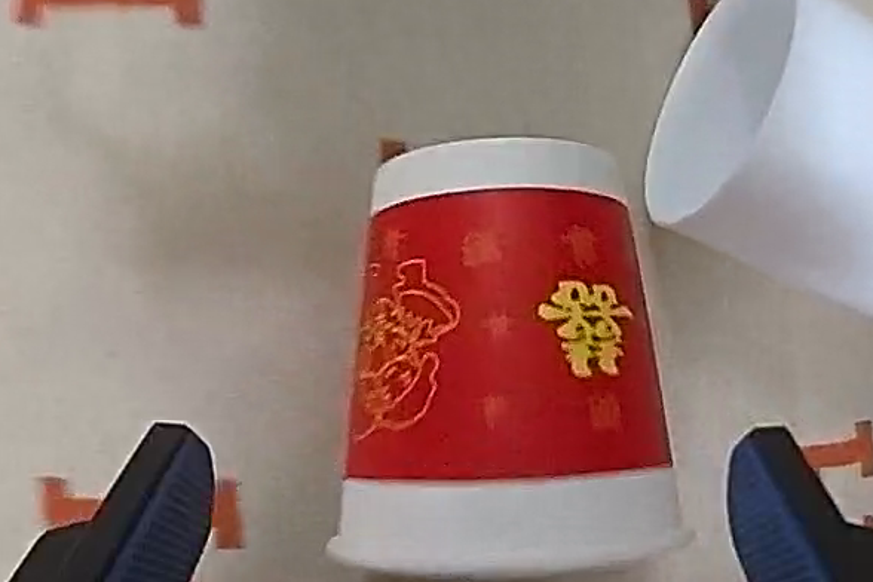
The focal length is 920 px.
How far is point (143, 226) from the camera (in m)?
0.20
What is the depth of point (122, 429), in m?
0.19
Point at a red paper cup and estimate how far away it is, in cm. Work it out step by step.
Pixel: (509, 446)
Endpoints: (508, 138), (508, 576)
Size in pixels = 576 - 138 = 438 px
Physical size ~ 7.7 cm
Depth = focal length * physical size / size in pixels = 920 * 7.7 / 438 = 16.2 cm
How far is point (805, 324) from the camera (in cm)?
24.1
